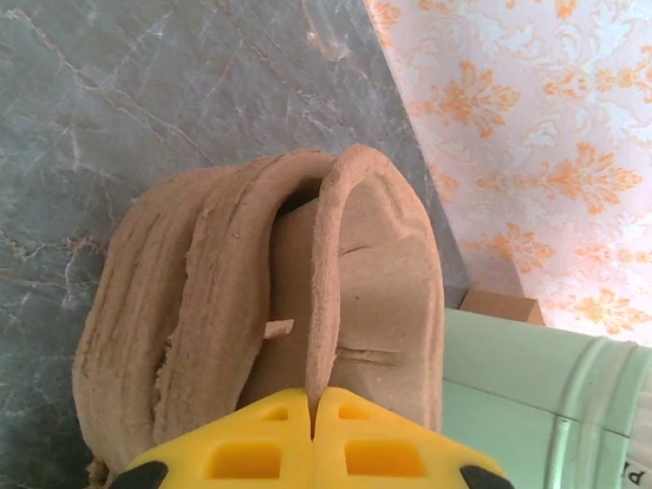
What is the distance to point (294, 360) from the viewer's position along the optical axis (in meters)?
0.105

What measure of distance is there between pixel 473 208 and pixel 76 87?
31.3 centimetres

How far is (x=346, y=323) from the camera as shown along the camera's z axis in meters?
0.163

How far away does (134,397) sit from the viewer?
0.114 metres

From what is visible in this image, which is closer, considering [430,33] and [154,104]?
[154,104]

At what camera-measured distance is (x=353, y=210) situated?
134 millimetres

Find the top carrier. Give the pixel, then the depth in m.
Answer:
(276, 276), 0.114 m

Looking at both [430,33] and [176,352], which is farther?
[430,33]

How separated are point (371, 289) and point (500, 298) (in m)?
0.283

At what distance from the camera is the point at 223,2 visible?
0.209 metres

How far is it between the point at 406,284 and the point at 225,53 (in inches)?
5.40

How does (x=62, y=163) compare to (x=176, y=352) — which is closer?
(x=176, y=352)

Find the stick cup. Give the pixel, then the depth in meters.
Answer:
[525,395], 0.189 meters

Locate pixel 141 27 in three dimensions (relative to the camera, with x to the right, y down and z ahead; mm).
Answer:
(-74, -87, 182)

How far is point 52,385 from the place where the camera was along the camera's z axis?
0.168m

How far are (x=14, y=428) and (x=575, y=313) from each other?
42.6 cm

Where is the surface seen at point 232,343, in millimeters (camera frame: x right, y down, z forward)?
(-21, 22, 104)

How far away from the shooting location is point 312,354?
9.0cm

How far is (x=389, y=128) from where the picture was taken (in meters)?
0.313
